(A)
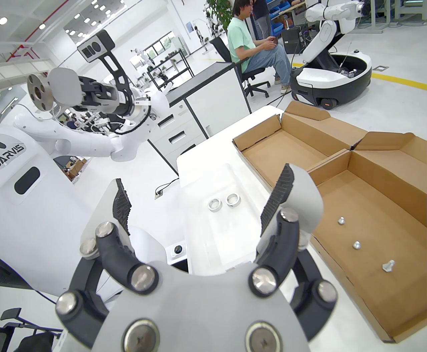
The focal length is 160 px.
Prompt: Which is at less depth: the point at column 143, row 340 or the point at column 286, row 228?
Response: Pretty sure it's the point at column 143, row 340.

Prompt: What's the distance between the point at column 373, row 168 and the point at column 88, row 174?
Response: They're about 15.8 feet apart.

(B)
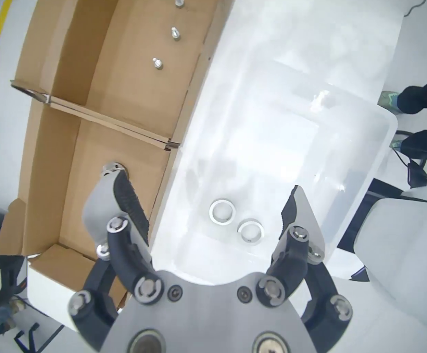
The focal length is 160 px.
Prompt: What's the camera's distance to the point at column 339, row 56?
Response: About 0.9 feet from the camera.

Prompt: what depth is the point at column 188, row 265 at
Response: That's 1.1 feet.

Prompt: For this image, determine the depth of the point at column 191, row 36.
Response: 0.9 feet or so.

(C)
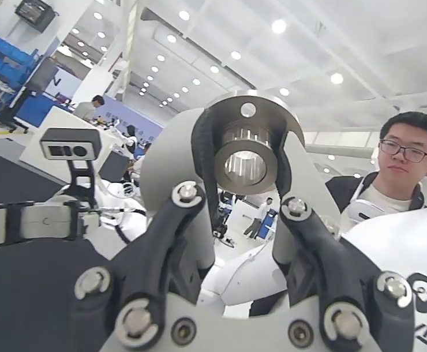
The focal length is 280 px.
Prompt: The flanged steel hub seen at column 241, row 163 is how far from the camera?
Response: That's 0.4 feet.

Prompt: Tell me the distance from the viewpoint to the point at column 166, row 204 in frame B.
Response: It's about 1.0 feet away.

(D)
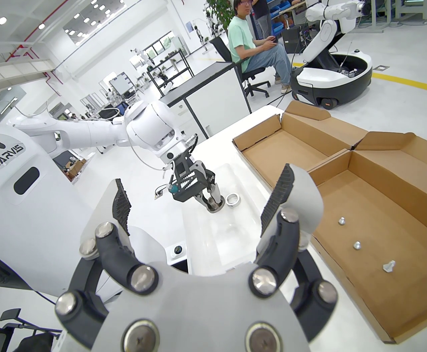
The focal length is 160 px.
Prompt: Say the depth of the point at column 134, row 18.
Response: Estimated at 13.6 feet.

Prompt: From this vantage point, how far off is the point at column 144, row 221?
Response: Around 5.7 feet.

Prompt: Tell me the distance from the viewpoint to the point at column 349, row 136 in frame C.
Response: 25.5 feet from the camera.

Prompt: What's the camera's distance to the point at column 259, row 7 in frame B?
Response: Maybe 0.9 feet.

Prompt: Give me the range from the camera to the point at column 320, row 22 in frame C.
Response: 16.0 feet.

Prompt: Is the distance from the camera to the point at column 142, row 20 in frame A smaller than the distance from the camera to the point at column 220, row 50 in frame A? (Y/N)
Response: N

